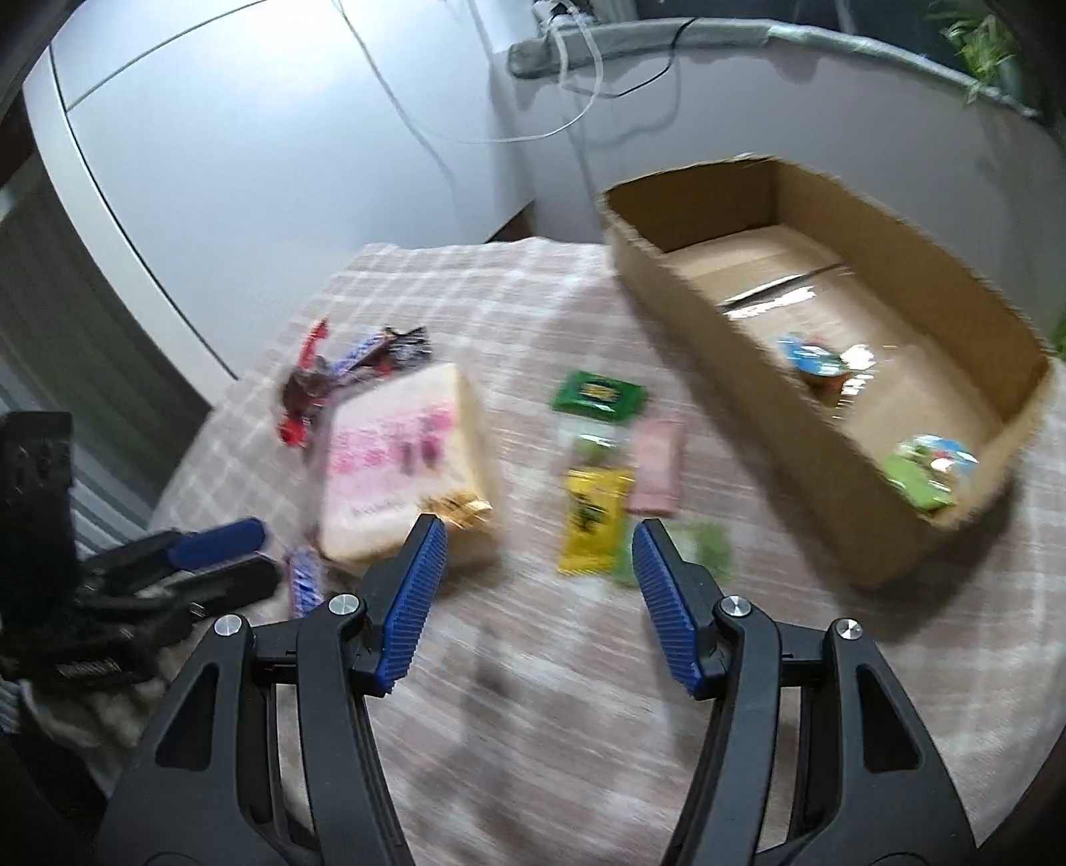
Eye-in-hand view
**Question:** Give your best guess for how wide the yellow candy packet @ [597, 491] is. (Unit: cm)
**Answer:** About 2.4 cm

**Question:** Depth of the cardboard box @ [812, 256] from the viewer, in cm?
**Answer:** About 22.8 cm

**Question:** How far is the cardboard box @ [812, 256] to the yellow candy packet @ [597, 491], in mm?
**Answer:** About 234 mm

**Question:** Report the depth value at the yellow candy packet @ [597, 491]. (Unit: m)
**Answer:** About 0.168 m

